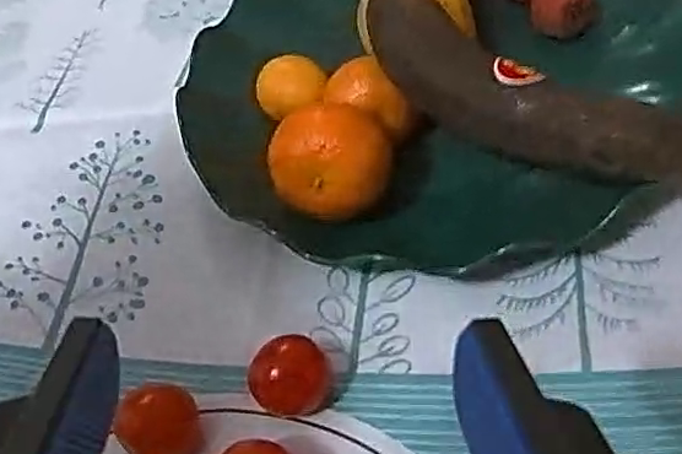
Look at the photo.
As the image shows it, is the dark green fruit dish at (463, 210) left or right of the smaller tomato at (292, 376)? Right
Vertically in the image, from the smaller tomato at (292, 376) to the dark green fruit dish at (463, 210): up or down? Up
Is the smaller tomato at (292, 376) too wide to be grasped by fingers that can open only to 5 cm? True or false? False
